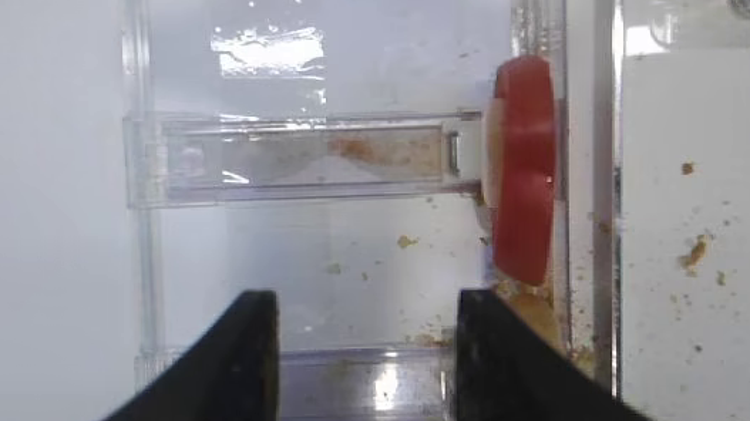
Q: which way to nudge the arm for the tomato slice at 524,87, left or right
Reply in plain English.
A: Compared with the jaws, the tomato slice at 524,87 is off to the right.
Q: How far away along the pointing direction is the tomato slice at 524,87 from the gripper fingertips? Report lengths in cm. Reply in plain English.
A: The forward offset of the tomato slice at 524,87 from the gripper's fingertips along the approach axis is 12.5 centimetres.
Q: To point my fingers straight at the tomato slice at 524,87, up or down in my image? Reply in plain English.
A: In the gripper's camera frame, the direction toward the tomato slice at 524,87 is up.
